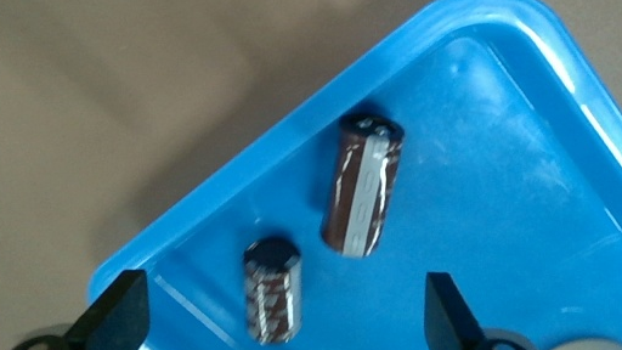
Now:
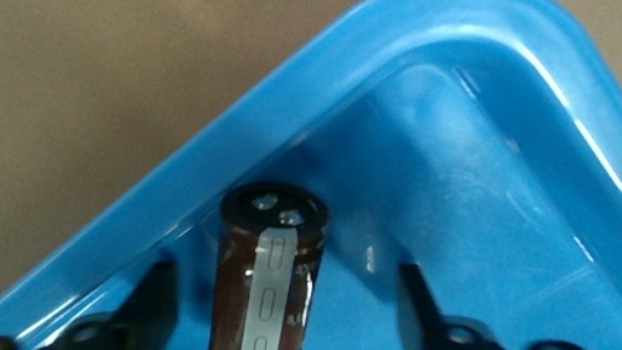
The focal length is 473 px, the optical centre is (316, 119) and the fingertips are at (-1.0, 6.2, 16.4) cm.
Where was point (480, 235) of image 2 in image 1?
[500, 149]
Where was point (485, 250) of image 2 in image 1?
[502, 160]
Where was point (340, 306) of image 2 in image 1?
[406, 198]
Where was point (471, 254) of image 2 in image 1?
[493, 162]
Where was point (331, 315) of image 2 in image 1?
[399, 204]
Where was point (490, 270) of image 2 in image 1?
[505, 173]
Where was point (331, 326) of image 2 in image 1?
[399, 212]
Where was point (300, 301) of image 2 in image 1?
[387, 182]
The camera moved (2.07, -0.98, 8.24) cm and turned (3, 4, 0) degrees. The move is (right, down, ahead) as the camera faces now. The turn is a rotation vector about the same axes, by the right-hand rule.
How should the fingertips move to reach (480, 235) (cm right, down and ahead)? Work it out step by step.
In image 1: (500, 149)
Lens distortion: small
With the camera's turn undone = (500, 149) rotated by (-3, -4, 0) degrees = (464, 173)
Shift in y = 173 - 235 = -62 px
Pixels from centre = 173 - 119 = 54 px
Depth = (focal length × move down - pixels from centre × move ahead) / shift = (473 × (-0.98) - 54 × 8.24) / (-62) = (-463.54 - 444.96) / (-62) = -908.5 / (-62) = 14.7 cm
Right of the camera = (x - centre x) × depth / focal length = (480 - 316) × 14.7 / 473 = 5.1 cm
Down from the camera = (y - centre y) × depth / focal length = (235 - 119) × 14.7 / 473 = 3.6 cm
From the fingertips = (right, down, depth) - fingertips = (5.1, 3.6, 14.7) - (-1.0, 6.2, 16.4) = (6.1, -2.6, -1.7) cm
Would the fingertips close on that exact spot? no
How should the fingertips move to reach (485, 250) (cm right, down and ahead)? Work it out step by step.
In image 1: (502, 160)
Lens distortion: small
With the camera's turn undone = (502, 160) rotated by (-3, -4, 0) degrees = (466, 184)
Shift in y = 184 - 250 = -66 px
Pixels from centre = 184 - 119 = 65 px
Depth = (focal length × move down - pixels from centre × move ahead) / shift = (473 × (-0.98) - 65 × 8.24) / (-66) = (-463.54 - 535.6) / (-66) = -999.14 / (-66) = 15.1 cm
Right of the camera = (x - centre x) × depth / focal length = (485 - 316) × 15.1 / 473 = 5.4 cm
Down from the camera = (y - centre y) × depth / focal length = (250 - 119) × 15.1 / 473 = 4.2 cm
From the fingertips = (right, down, depth) - fingertips = (5.4, 4.2, 15.1) - (-1.0, 6.2, 16.4) = (6.4, -2.0, -1.3) cm
Would the fingertips close on that exact spot? no
